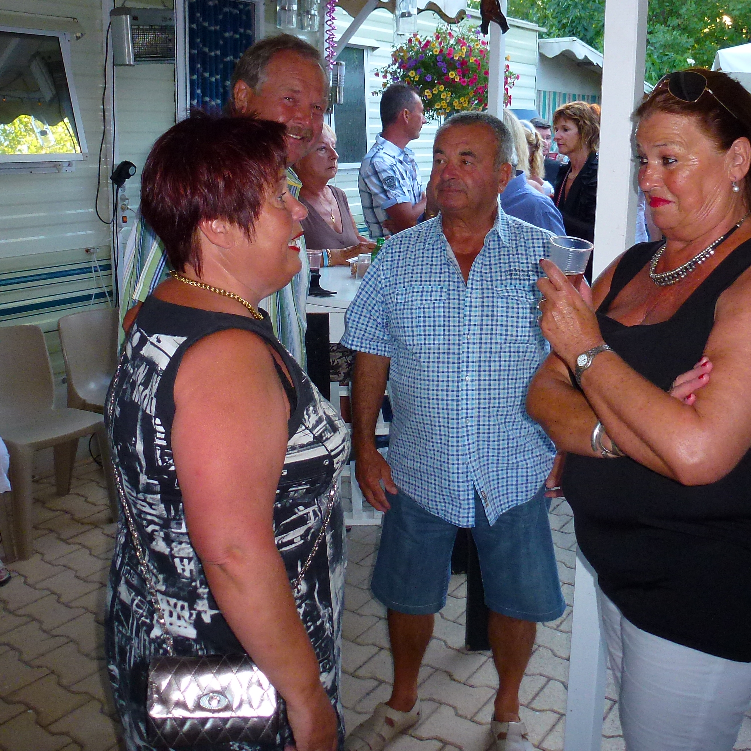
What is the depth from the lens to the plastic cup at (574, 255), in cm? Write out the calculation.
Edge pixels: (549, 254), (591, 254)
True size across the view ≈ 6.9 cm
Size in pixels = 591 - 549 = 42 px
Focal length ≈ 860 px
Distance from the camera = focal length · true size / size in pixels = 860 · 6.9 / 42 = 141.3 cm
